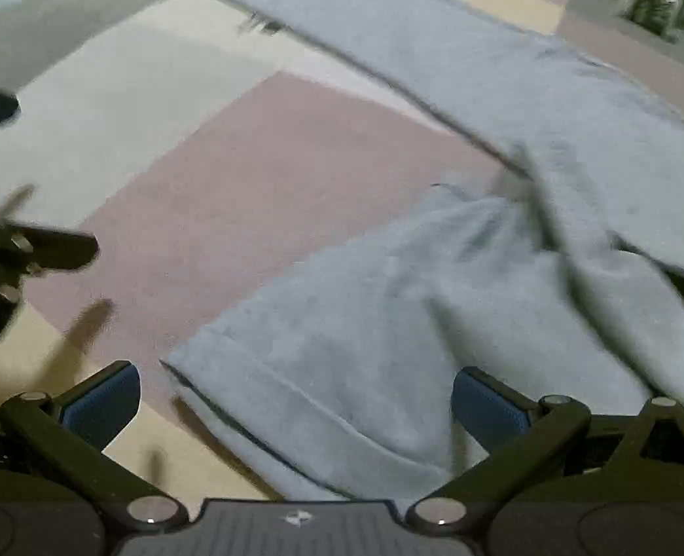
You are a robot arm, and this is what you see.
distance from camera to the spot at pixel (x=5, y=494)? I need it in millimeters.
50 mm.
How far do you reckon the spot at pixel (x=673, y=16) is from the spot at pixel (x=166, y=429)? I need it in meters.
0.707 m.
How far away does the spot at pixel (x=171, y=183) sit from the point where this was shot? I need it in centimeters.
24.9 cm.
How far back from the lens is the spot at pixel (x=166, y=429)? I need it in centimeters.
17.5 cm.
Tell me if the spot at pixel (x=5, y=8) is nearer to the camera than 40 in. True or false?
True.
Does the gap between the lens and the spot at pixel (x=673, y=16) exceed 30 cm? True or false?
True.
